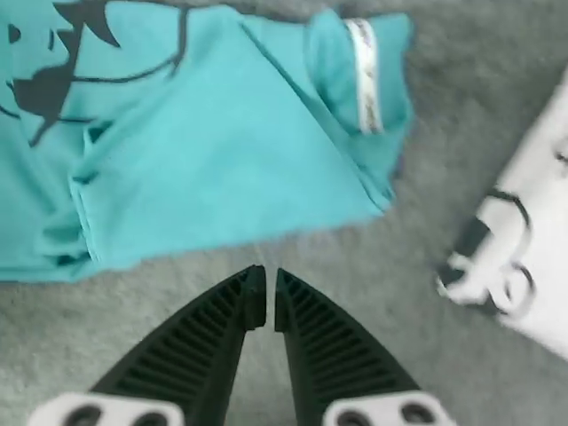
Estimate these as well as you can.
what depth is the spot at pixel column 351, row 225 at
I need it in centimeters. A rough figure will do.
22 centimeters

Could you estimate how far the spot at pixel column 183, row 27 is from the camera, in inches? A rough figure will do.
8 inches

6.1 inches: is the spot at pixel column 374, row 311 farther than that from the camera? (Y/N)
Y

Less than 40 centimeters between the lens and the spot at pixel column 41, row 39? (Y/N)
Y

